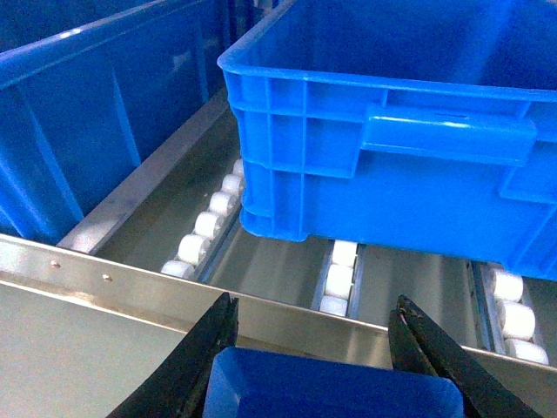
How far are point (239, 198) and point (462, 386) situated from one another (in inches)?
14.10

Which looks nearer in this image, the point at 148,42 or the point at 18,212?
the point at 18,212

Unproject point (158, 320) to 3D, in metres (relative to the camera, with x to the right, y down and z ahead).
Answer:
(-0.121, 0.100, 0.334)

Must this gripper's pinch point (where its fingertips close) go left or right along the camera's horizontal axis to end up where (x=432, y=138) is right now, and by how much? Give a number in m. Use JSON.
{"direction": "right", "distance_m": 0.085}

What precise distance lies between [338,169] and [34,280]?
0.32 m

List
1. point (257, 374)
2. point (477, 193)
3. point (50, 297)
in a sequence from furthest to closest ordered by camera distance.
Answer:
1. point (50, 297)
2. point (477, 193)
3. point (257, 374)

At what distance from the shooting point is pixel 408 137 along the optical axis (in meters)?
0.23

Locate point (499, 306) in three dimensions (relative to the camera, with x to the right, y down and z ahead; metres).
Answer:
(0.184, 0.077, 0.297)

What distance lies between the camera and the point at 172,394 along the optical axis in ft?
0.21

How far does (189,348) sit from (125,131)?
36.8 cm

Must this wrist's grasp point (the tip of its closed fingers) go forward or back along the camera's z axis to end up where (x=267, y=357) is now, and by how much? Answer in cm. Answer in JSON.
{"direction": "back", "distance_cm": 3.2}

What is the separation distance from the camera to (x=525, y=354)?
0.853 feet

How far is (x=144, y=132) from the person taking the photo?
419mm

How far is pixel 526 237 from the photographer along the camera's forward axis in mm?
282

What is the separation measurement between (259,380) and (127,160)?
0.39 m

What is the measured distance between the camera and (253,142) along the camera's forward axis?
27.3 cm

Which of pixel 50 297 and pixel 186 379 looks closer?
pixel 186 379

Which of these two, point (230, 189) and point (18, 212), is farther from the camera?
point (230, 189)

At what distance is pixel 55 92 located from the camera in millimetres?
290

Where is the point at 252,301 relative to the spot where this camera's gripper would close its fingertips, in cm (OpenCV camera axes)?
(-3.3, 4.2, 16.7)

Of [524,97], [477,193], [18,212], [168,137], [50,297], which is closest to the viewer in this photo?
[524,97]

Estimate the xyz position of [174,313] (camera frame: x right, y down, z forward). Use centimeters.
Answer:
(-10.0, 8.7, 31.6)

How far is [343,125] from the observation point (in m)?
0.24

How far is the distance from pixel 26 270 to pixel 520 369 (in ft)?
1.41

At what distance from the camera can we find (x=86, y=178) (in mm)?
347

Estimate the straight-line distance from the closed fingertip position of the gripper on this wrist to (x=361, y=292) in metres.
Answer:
0.24

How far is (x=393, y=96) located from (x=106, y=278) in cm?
27.6
